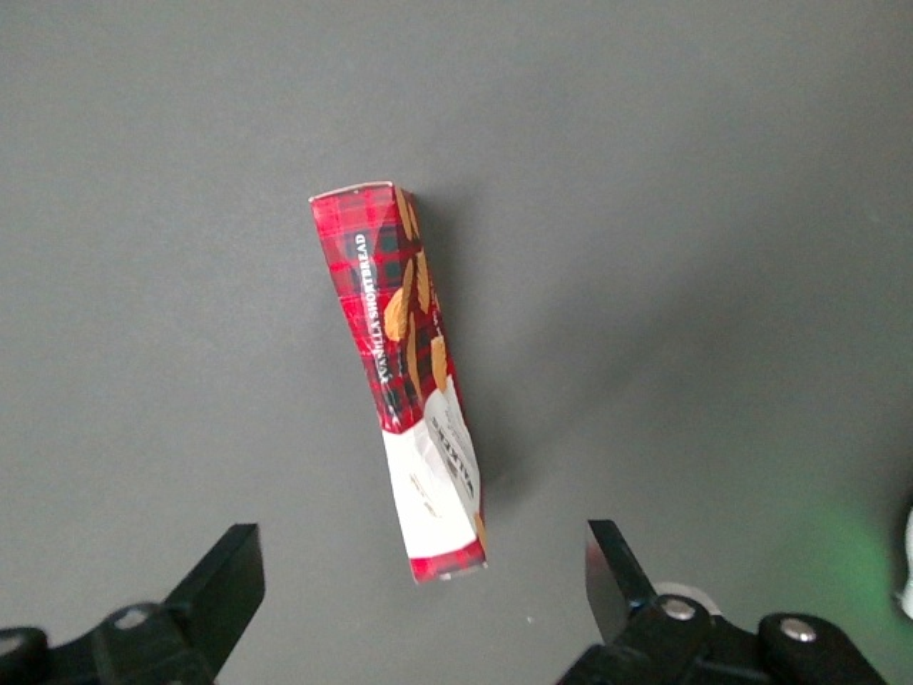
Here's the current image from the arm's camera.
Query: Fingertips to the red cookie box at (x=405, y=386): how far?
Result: 0.119 m.
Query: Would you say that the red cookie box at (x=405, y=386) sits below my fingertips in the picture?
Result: No.
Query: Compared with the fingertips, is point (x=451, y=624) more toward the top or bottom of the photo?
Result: Bottom.
